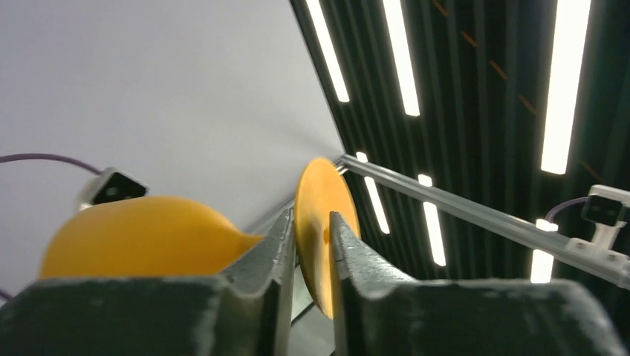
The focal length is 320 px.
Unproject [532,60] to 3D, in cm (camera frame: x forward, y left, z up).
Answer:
(151.4, -101.2, 56.6)

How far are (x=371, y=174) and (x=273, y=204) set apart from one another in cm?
27.8

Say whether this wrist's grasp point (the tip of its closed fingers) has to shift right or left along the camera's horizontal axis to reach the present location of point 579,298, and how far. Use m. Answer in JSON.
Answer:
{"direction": "right", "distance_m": 0.029}

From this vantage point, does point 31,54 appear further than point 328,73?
No

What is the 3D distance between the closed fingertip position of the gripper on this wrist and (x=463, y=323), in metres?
0.114

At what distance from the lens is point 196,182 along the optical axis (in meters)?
0.723

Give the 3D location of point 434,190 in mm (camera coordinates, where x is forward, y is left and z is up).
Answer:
(756, -271, -28)

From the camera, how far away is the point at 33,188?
554 millimetres

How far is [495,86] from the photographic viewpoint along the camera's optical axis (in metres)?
1.697

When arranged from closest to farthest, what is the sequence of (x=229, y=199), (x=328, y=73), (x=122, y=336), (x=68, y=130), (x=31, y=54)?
(x=122, y=336) < (x=31, y=54) < (x=68, y=130) < (x=229, y=199) < (x=328, y=73)

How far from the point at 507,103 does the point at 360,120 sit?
1275 millimetres

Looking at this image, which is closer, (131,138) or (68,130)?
(68,130)

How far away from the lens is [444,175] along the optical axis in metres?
2.359

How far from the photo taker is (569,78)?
1382mm

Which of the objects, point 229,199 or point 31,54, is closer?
point 31,54

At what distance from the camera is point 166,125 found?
651 mm

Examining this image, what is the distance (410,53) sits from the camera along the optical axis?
1966mm

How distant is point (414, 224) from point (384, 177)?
8.351 feet

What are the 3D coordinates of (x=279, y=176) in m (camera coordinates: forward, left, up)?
(0.849, 0.107, 0.005)

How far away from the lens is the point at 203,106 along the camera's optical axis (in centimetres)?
68.1

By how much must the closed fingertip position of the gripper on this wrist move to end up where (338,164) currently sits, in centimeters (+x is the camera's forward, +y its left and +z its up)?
(80.3, -5.6, 6.2)

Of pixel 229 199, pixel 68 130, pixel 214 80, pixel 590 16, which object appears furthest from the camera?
pixel 590 16

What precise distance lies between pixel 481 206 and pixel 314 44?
232.8 centimetres

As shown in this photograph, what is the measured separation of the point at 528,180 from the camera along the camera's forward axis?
1934 millimetres

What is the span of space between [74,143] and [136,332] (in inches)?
27.06

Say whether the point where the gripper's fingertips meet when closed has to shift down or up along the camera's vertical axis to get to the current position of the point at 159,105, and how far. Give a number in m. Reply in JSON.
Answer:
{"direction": "up", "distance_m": 0.164}

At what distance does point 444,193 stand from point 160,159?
24.82 inches
